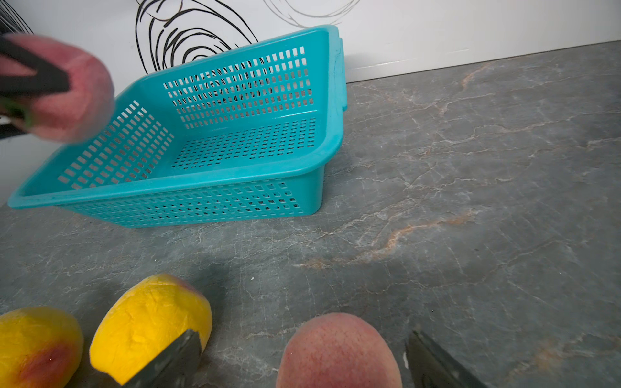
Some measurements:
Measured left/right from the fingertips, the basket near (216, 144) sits 16 cm left.
